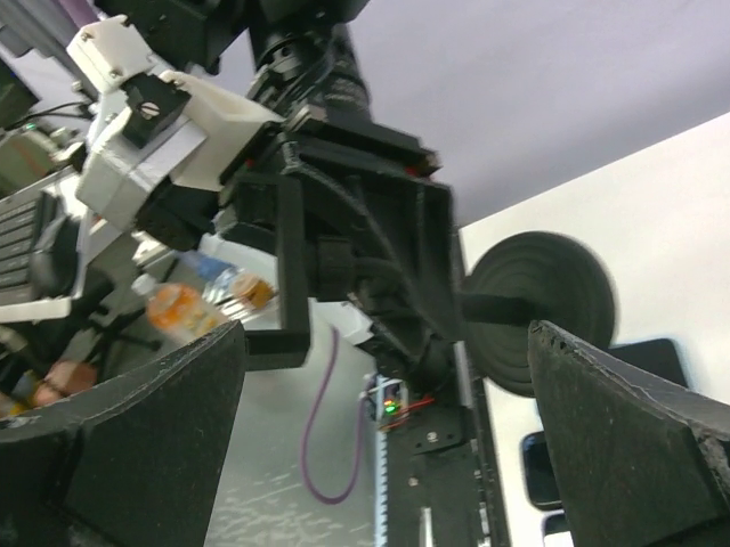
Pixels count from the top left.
**ok so pixel (262, 238) and pixel (651, 83), which one is further away from the camera in this shot**
pixel (651, 83)

**Is the distance from the camera to pixel (74, 447) smaller than the distance from the camera to pixel (126, 339)?**
yes

**How far is pixel (430, 313) from me, looking through this camera, in mm?**
approx. 239 mm

**Order pixel (126, 137) and pixel (222, 268) by distance to the camera: which is closest?**
pixel (126, 137)

**What's the length of the vector from pixel (126, 137) to pixel (74, 447), in mm?**
approx. 136 mm

**Roughly how far is pixel (430, 313) from pixel (651, 83) in the actual scene, in mm?**
approx. 628 mm

